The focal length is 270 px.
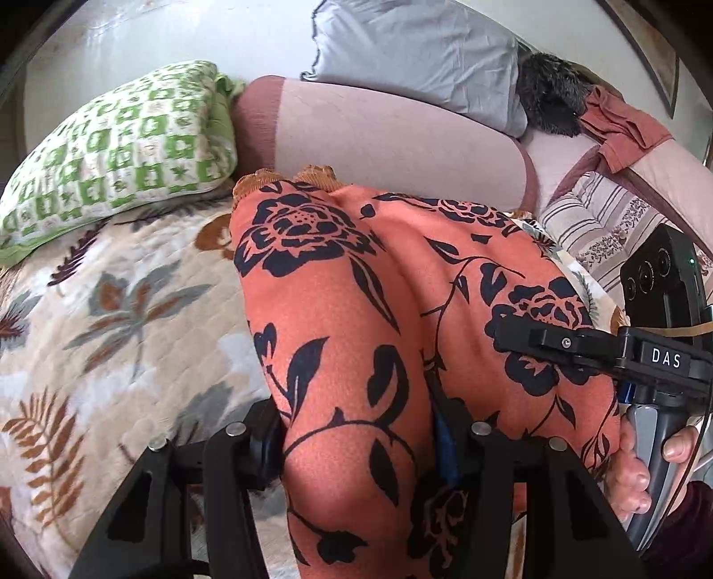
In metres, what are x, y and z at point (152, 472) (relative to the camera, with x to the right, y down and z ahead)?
(-0.058, 0.048, 0.050)

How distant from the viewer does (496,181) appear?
55.8 centimetres

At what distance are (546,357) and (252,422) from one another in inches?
5.41

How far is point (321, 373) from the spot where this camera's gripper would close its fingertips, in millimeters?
53

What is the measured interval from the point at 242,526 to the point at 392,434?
4.9cm

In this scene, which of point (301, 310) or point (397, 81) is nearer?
point (301, 310)

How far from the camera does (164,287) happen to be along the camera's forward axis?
243 mm

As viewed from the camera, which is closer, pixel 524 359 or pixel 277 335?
pixel 277 335

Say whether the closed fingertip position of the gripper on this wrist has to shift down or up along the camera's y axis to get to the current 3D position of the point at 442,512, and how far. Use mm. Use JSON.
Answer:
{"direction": "down", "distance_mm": 49}

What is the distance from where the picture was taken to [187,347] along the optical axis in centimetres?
20.8

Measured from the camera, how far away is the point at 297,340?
89 millimetres

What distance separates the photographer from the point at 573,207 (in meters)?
0.558

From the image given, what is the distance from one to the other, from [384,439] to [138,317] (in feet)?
0.870

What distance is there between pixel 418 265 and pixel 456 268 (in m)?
0.024

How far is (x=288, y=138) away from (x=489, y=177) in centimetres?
46.3

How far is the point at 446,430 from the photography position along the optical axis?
0.079 m

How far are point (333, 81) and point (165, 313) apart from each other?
568mm

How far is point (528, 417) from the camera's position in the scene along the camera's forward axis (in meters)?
0.107

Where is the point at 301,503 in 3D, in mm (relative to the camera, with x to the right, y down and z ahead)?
(-16, 58, 64)

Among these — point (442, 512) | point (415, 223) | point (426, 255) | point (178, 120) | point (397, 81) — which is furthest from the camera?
point (397, 81)

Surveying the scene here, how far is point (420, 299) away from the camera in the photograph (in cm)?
13.9

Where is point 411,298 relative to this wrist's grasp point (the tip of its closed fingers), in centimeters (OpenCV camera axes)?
(2.8, -3.8, 0.2)

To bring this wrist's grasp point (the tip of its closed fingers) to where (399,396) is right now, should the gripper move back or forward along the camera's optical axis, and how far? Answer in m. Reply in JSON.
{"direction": "back", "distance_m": 0.048}

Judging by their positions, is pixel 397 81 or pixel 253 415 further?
pixel 397 81

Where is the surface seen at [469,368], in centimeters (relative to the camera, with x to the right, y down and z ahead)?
(5.6, 3.1, 12.3)

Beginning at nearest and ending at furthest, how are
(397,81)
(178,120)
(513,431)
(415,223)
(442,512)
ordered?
(442,512)
(513,431)
(415,223)
(178,120)
(397,81)

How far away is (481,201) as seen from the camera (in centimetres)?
58.0
